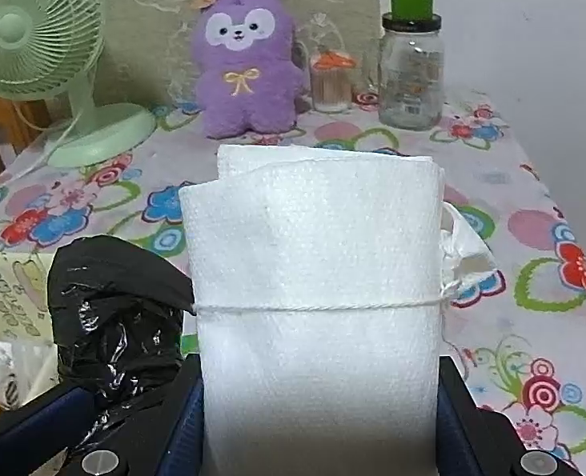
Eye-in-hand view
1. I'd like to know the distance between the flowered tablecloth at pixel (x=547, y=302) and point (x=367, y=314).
30.7 centimeters
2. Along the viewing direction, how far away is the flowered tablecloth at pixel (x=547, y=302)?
34.4 centimeters
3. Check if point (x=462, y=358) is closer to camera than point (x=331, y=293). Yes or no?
no
